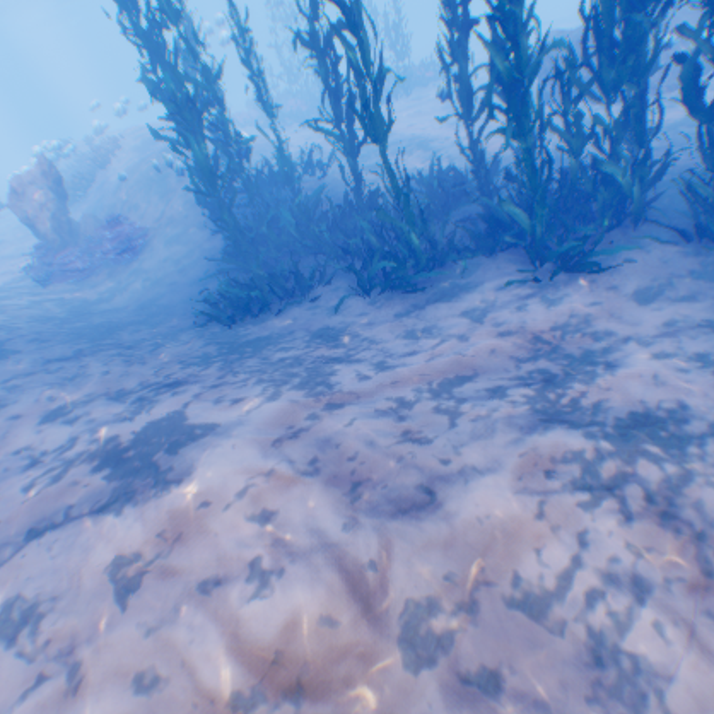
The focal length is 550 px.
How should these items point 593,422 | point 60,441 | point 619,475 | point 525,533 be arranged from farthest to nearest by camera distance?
1. point 60,441
2. point 593,422
3. point 619,475
4. point 525,533

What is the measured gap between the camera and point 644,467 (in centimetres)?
444

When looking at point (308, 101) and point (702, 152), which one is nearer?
point (702, 152)

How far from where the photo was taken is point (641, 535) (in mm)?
4056

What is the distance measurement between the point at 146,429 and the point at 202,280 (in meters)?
5.93

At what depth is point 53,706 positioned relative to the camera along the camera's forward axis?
3706 millimetres

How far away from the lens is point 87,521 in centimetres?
466

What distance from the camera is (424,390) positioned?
19.2 feet

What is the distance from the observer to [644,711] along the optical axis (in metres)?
3.41

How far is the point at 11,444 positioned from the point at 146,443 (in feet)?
6.58

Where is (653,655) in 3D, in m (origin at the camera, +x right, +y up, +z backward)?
(1.95, -1.96, -3.56)

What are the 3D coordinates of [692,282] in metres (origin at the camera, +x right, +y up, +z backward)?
(4.30, 0.95, -6.92)

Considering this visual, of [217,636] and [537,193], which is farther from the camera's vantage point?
[537,193]

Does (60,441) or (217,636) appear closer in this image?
(217,636)

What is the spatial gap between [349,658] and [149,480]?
7.70 feet

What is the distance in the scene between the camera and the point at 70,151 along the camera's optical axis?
24.4 meters

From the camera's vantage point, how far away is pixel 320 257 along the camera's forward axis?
36.0 feet

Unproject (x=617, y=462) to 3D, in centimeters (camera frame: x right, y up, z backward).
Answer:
(217, -87, -452)

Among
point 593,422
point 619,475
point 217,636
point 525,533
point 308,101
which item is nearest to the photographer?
point 217,636

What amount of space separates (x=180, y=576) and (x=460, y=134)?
15233 millimetres

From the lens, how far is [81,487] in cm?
512

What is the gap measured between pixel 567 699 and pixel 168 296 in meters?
10.2

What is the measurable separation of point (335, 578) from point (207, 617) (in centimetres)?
94
